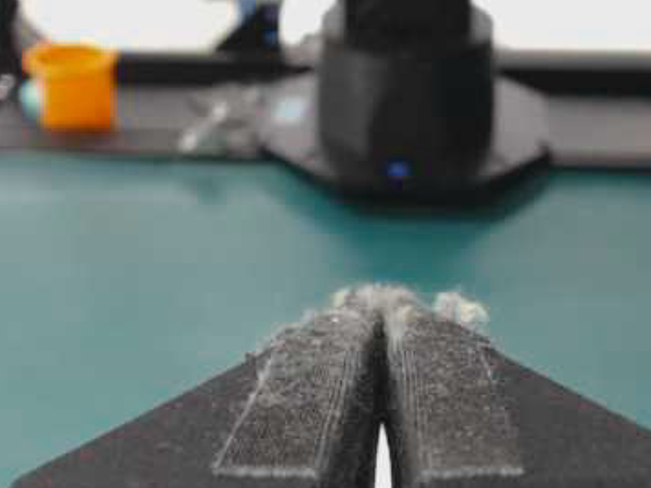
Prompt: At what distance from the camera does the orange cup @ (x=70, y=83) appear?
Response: 90.5 centimetres.

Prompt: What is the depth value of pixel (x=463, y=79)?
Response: 79.5 centimetres.

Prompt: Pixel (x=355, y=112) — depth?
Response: 81.0 centimetres.

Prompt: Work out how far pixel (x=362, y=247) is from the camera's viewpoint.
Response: 76.1 centimetres.

